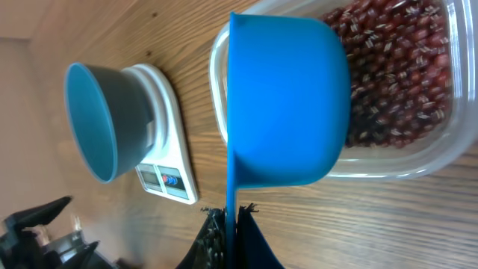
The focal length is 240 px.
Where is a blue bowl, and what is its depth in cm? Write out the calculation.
Location: (108, 111)
Endpoints: (91, 65), (129, 169)
Size in pixels = sqrt((129 - 91)^2 + (169 - 65)^2) = 111 px
True size ≈ 13.7 cm
Distance from the camera = focal length * true size / size in pixels = 240 * 13.7 / 111 = 29.6 cm
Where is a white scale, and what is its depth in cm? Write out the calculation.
Location: (163, 169)
Endpoints: (141, 63), (170, 198)
Size in pixels = sqrt((170 - 141)^2 + (198 - 63)^2) = 138 px
True size ≈ 21.8 cm
Distance from the camera = focal length * true size / size in pixels = 240 * 21.8 / 138 = 37.9 cm
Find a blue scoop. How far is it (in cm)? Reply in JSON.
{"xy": [289, 77], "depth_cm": 9.3}
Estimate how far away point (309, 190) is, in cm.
24.4
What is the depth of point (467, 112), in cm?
12.9
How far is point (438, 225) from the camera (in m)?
0.178
